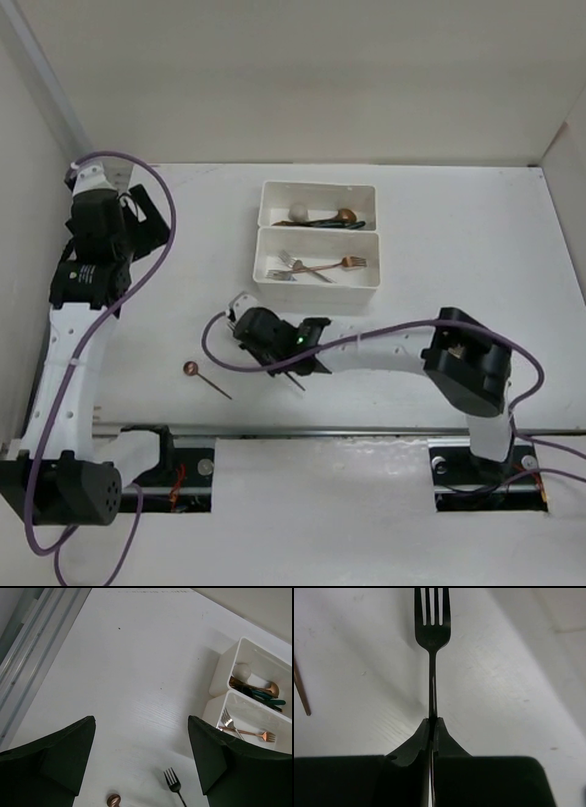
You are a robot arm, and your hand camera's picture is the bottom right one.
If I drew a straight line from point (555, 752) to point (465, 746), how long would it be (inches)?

Approximately 4.1 in

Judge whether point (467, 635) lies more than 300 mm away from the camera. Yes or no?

No

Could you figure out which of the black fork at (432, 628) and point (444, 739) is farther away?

The black fork at (432, 628)

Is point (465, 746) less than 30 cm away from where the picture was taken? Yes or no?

Yes

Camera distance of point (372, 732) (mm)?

Approximately 179 mm

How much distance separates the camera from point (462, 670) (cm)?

Approximately 17.3 cm

